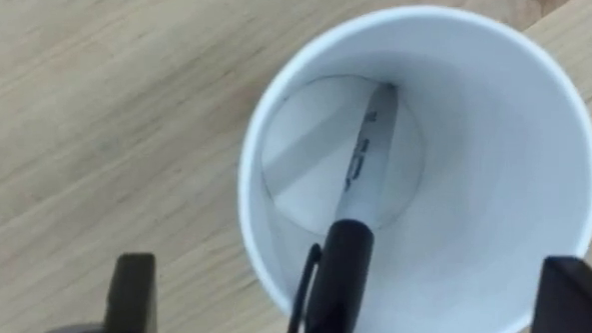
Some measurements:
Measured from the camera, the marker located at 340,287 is 18.3 cm away.
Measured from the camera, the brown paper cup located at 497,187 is 23.3 cm away.
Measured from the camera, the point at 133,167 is 28.1 cm away.
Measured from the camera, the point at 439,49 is 21.7 cm away.
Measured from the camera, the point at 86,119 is 27.7 cm away.
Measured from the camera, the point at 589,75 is 30.1 cm away.
